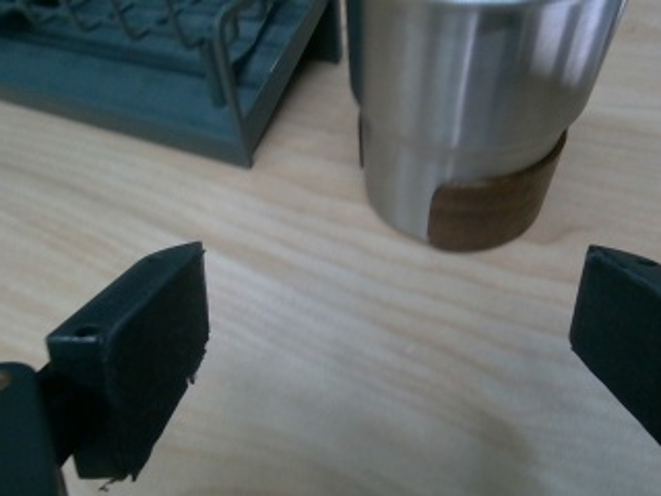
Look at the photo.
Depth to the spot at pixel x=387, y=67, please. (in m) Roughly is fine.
0.11 meters

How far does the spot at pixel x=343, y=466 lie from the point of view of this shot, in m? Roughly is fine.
0.11 meters

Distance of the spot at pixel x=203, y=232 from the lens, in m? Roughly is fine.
0.17 meters

